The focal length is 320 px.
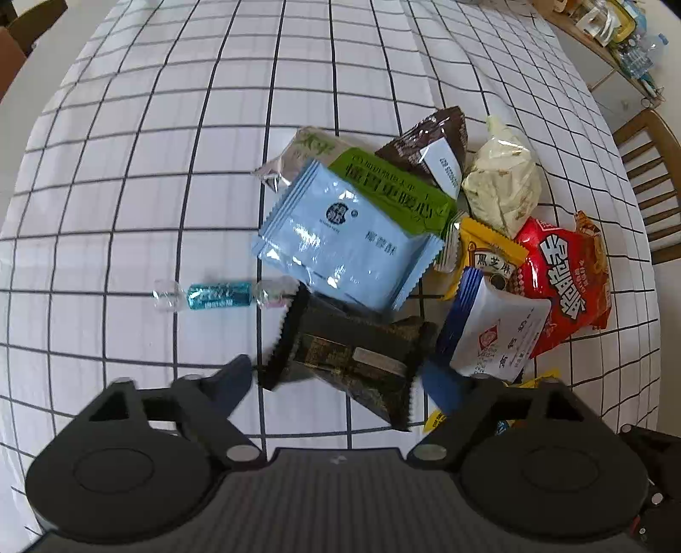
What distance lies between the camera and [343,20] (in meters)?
0.229

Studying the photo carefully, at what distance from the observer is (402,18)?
0.245 meters

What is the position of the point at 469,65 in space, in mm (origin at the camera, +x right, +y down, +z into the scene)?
(130, -215, 239)

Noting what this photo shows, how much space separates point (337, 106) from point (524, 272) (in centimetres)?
17.4

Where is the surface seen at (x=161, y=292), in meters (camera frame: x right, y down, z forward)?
(-0.096, 0.004, 0.157)

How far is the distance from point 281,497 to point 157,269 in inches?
5.91

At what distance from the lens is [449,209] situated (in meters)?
0.180

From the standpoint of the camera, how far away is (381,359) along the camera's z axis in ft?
0.453

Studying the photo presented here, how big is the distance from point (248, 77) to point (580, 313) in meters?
0.298

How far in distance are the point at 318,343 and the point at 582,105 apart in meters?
0.475

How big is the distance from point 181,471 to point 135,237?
15.3 cm

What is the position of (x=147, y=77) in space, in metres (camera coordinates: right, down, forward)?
(-0.150, -0.165, 0.180)

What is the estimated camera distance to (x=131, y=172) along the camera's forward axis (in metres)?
0.165

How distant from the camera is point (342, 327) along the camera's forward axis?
0.469 ft

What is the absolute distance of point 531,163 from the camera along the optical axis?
0.161 meters

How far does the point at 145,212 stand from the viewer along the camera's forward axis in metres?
0.163

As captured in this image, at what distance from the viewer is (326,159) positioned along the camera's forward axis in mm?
169

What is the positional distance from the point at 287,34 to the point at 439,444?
30.1 cm

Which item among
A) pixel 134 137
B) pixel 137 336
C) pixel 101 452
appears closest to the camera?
pixel 101 452

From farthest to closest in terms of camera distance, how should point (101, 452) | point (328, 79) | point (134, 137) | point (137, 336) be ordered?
point (328, 79)
point (134, 137)
point (137, 336)
point (101, 452)

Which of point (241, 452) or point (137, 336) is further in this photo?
point (137, 336)

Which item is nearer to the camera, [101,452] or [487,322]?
[101,452]

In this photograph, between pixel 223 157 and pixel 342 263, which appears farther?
pixel 223 157
